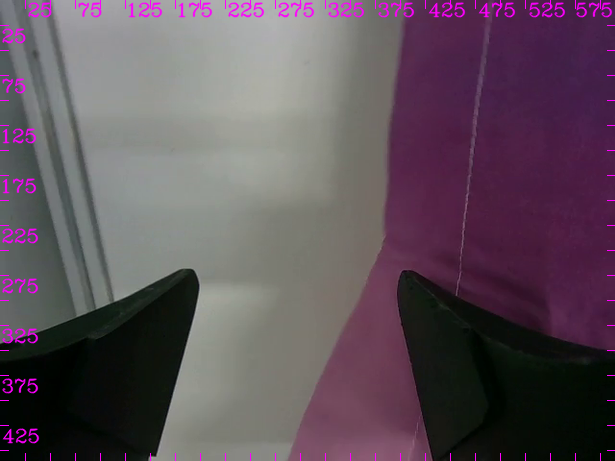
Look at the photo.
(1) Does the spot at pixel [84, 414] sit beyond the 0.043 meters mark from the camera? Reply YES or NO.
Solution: YES
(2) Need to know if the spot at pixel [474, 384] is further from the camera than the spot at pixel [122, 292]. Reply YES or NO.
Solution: NO
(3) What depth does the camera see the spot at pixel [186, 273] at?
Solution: about 0.143 meters
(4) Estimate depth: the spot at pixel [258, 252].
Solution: about 0.240 meters
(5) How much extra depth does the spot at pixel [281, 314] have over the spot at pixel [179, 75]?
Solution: about 0.046 meters
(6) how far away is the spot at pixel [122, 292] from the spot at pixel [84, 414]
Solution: about 0.196 meters
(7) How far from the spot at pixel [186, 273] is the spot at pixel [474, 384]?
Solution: about 0.105 meters
